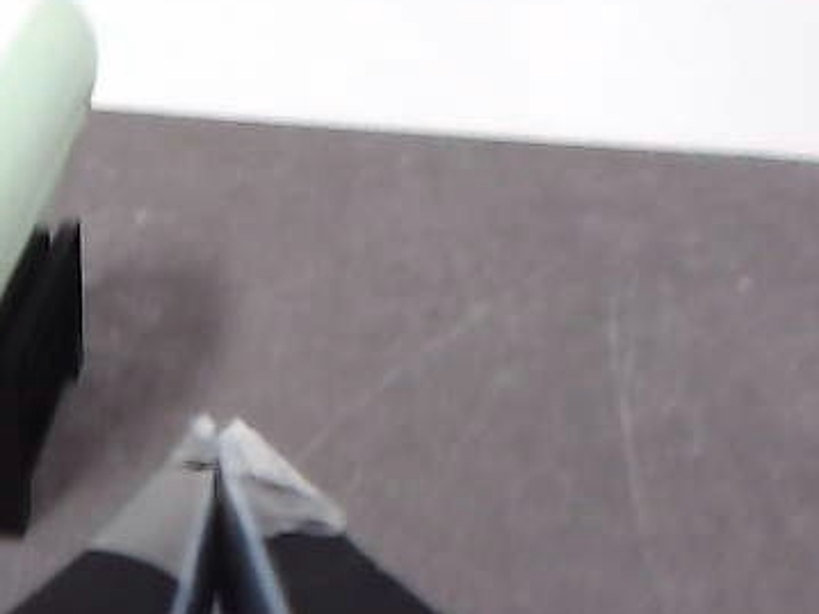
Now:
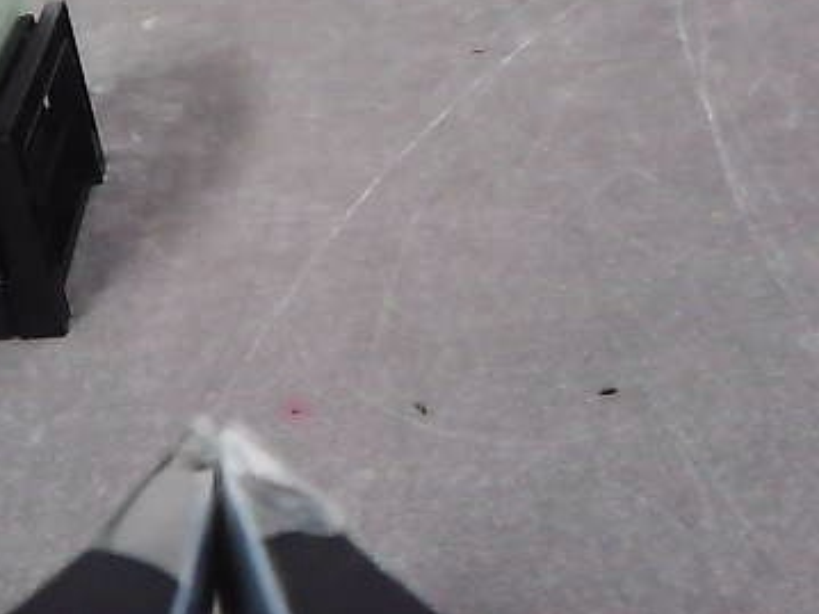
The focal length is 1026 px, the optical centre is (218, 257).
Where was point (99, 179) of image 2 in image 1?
[75, 376]
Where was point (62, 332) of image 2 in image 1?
[21, 532]
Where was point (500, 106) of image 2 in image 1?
[446, 376]
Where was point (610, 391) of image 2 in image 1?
out of view
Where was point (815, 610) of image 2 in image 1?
out of view
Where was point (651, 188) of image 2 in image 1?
[566, 491]
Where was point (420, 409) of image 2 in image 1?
out of view
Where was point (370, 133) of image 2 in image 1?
[328, 379]
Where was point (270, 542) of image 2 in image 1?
on the gripper
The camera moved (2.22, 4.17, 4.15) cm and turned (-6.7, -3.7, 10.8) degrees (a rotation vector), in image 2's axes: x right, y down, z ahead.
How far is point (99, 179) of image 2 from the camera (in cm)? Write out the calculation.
Match in image 1: (75, 376)
Lens distortion: small
With the camera's turn undone = (75, 376) rotated by (6.7, 3.7, -10.8) degrees = (156, 274)
Shift in y = 274 − 179 = 95 px
Pixels from centre = 274 − 257 = 17 px
Depth = (focal length × move down − pixels from centre × move ahead) ÷ shift = (1026 × 4.17 − 17 × 4.15) ÷ 95 = (4278.42 − 70.55) ÷ 95 = 4207.87 ÷ 95 = 44.3 cm
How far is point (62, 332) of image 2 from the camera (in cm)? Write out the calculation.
Match in image 1: (21, 532)
Lens distortion: small
With the camera's turn undone = (21, 532) rotated by (6.7, 3.7, -10.8) degrees = (135, 430)
Shift in y = 430 − 332 = 98 px
Pixels from centre = 430 − 257 = 173 px
Depth = (focal length × move down − pixels from centre × move ahead) ÷ shift = (1026 × 4.17 − 173 × 4.15) ÷ 98 = (4278.42 − 717.95) ÷ 98 = 3560.47 ÷ 98 = 36.3 cm
